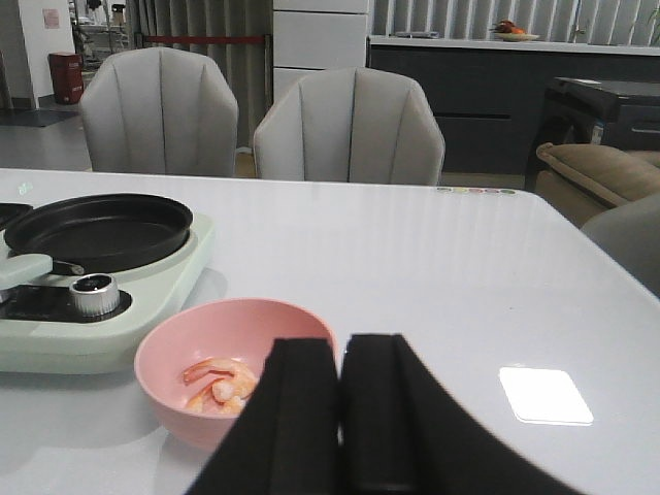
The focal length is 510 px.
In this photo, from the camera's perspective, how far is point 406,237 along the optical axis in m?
0.69

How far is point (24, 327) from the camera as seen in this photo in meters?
0.36

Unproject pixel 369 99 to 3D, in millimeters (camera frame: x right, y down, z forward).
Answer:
(112, -360, 1343)

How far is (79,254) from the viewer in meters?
0.47

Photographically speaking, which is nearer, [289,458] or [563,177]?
[289,458]

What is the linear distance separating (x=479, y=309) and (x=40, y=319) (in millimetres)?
393

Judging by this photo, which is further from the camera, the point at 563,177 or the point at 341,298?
the point at 563,177

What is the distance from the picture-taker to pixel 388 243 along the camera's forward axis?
2.197ft

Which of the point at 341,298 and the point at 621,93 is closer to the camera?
the point at 341,298

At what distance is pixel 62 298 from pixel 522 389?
368 millimetres

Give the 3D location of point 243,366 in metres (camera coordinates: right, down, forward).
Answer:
(-0.064, 0.100, 0.390)

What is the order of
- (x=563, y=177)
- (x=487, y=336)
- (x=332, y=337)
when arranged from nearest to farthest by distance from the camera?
(x=332, y=337) < (x=487, y=336) < (x=563, y=177)

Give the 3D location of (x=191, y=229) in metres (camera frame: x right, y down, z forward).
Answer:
(-0.141, -0.006, 0.528)

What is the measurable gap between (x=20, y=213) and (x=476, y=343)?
0.49m

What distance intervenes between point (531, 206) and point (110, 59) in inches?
57.10

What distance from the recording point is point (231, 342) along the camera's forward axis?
0.40 metres

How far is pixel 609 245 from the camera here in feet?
2.29

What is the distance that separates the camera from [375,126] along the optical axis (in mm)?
1337

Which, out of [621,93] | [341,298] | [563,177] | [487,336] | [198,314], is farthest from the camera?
[621,93]

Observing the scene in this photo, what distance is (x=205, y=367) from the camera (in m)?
0.38

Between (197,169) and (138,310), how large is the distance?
58.55 inches

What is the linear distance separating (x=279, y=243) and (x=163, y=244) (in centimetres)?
21.6

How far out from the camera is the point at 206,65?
1.75 metres
